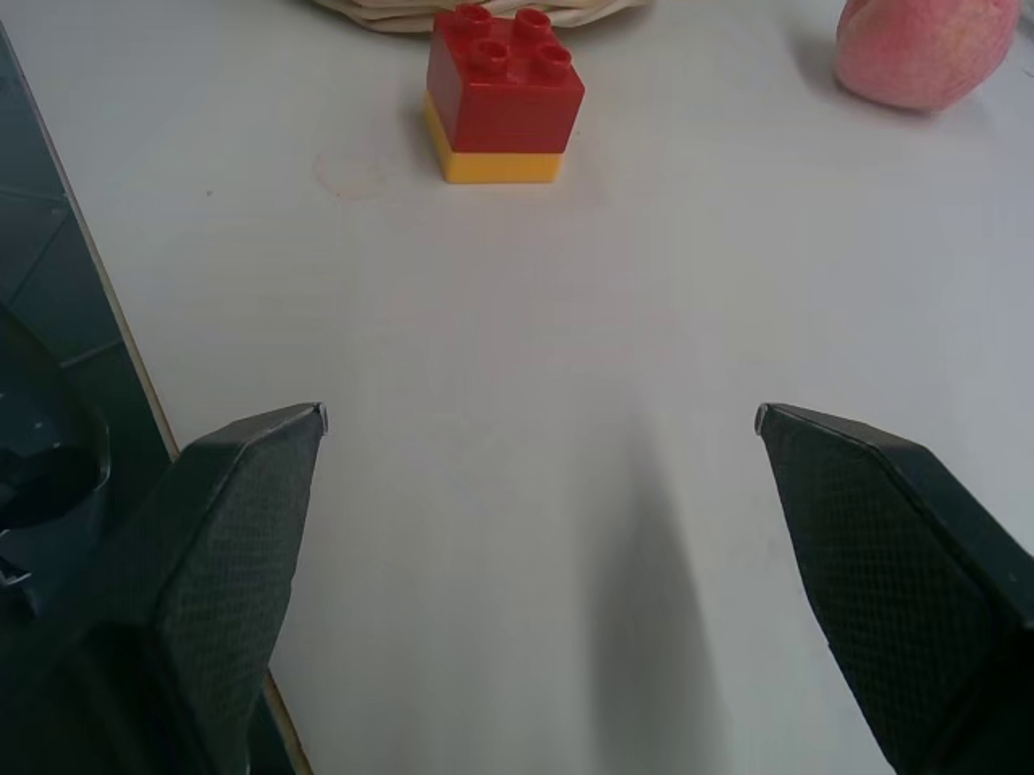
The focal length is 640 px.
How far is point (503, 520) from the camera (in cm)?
12.4
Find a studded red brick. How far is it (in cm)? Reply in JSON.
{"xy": [503, 96], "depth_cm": 16.4}
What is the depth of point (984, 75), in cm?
24.3
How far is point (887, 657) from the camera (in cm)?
6.9
